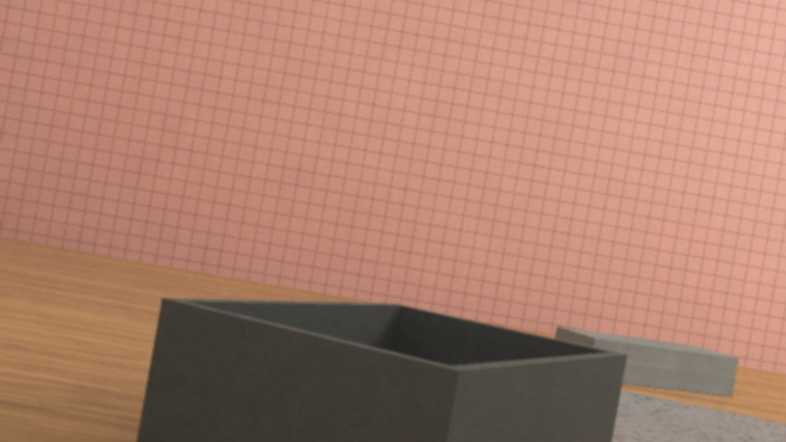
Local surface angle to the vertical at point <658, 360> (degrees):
0
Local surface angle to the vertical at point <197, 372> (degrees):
0
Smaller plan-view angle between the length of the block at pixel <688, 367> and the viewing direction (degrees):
68
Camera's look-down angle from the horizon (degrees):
1
